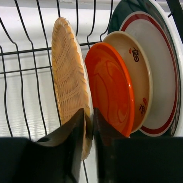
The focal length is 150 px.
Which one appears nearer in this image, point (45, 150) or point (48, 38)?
point (45, 150)

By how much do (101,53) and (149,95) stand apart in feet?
0.27

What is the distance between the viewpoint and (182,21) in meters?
0.18

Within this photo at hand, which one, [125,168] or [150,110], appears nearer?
[125,168]

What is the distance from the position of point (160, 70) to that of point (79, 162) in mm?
110

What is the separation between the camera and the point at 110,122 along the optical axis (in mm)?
202

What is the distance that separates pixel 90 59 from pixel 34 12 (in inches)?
7.57

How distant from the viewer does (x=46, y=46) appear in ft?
1.00

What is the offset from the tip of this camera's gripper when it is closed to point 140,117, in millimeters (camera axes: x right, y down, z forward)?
(60, 10, 26)

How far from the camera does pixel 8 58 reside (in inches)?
11.33

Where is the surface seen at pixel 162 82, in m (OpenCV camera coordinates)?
(0.069, -0.009, 0.143)

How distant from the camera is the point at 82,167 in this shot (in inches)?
10.20

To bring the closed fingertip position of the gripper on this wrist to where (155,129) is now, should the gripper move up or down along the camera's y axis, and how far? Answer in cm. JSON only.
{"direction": "down", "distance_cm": 2.3}

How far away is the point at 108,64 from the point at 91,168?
7.28 inches

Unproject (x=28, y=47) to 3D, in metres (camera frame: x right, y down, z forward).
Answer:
(-0.124, -0.086, 0.299)

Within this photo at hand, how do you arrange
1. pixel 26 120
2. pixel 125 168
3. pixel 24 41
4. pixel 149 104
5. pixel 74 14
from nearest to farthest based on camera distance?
pixel 125 168, pixel 149 104, pixel 26 120, pixel 24 41, pixel 74 14

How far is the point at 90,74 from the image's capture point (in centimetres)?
24.1

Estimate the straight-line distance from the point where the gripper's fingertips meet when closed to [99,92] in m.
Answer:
0.08

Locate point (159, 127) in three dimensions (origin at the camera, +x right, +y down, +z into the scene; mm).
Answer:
(73, 39, 159)

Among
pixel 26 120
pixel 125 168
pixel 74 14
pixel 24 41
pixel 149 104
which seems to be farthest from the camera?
pixel 74 14

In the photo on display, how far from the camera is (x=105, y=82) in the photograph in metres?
0.21

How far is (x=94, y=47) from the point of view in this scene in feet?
0.69

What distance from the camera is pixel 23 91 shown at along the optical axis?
277mm

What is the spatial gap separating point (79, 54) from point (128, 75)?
0.06 meters

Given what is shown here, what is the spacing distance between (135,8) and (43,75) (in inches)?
7.77

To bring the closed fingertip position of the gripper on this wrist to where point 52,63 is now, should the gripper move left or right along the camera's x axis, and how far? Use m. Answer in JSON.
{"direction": "left", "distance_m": 0.059}

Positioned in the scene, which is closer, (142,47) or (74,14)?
(142,47)
